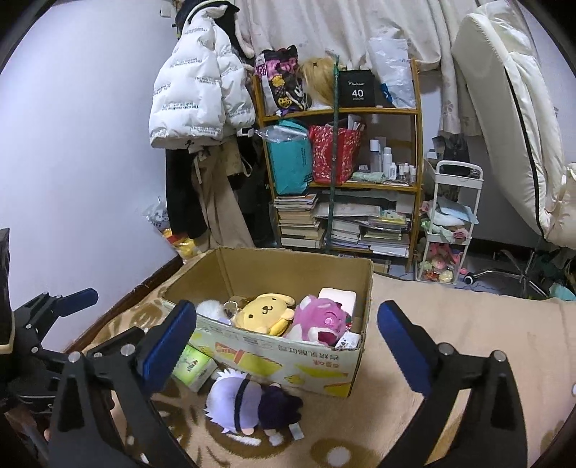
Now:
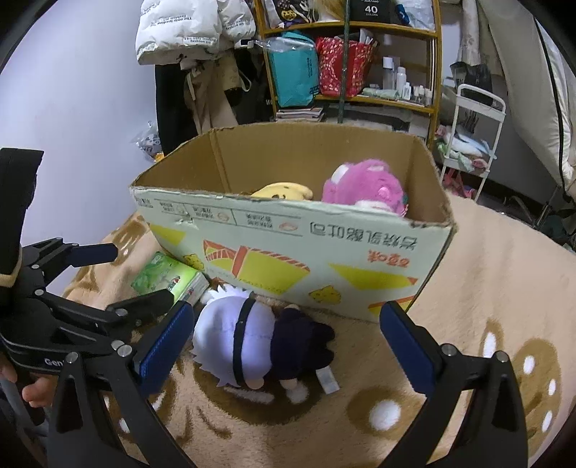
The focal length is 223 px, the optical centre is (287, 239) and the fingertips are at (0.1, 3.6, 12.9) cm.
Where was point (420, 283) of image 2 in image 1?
[351, 375]
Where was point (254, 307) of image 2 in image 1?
[248, 385]
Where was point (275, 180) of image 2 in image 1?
[267, 289]
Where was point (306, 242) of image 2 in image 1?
[277, 353]
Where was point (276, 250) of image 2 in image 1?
[261, 354]
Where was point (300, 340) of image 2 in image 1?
[277, 406]
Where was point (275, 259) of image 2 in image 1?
[261, 358]
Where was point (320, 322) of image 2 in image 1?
[293, 395]
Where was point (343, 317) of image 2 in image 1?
[309, 392]
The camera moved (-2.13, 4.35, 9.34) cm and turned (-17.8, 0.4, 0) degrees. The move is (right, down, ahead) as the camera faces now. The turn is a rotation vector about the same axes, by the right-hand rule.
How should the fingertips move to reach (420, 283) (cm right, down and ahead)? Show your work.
Match in image 1: (351, 375)
Lens distortion: too large to triangulate
Estimated depth ≈ 11.7 cm
Right of the camera ≈ 8.2 cm
Down from the camera ≈ 2.8 cm
From the fingertips = (right, down, depth) - fingertips = (8.2, 2.8, 11.7) - (0.1, 3.6, 12.9) = (8.1, -0.8, -1.2) cm
Would closing now pinch that exact spot? no
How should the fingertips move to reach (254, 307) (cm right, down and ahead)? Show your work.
Match in image 1: (248, 385)
Lens distortion: too large to triangulate
Estimated depth ≈ 15.5 cm
Right of the camera ≈ -2.4 cm
Down from the camera ≈ 5.0 cm
From the fingertips = (right, down, depth) - fingertips = (-2.4, 5.0, 15.5) - (0.1, 3.6, 12.9) = (-2.5, 1.4, 2.6) cm
Would closing now pinch that exact spot? no
